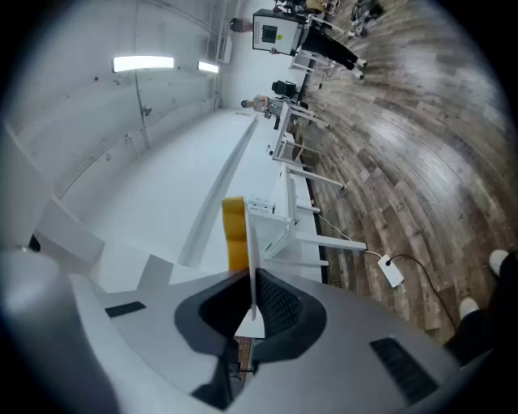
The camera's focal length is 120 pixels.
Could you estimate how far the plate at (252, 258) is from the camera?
10.3 centimeters
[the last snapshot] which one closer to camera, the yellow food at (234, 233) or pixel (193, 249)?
The yellow food at (234, 233)
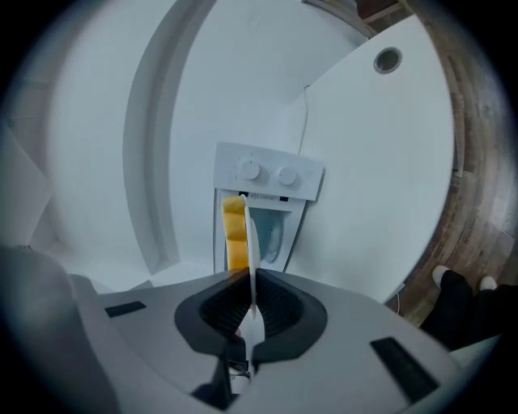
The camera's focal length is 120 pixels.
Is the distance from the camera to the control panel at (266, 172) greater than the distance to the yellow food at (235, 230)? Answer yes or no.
Yes
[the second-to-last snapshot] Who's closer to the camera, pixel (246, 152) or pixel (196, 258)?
Pixel (196, 258)
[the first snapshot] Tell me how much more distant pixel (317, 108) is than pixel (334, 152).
67.6 centimeters
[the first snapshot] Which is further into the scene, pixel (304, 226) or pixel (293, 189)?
Pixel (304, 226)
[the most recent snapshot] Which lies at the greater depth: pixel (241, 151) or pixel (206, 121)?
Pixel (206, 121)
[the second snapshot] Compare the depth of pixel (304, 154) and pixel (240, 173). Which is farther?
Pixel (304, 154)
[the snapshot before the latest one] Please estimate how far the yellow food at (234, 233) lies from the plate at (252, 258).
2.9 centimeters
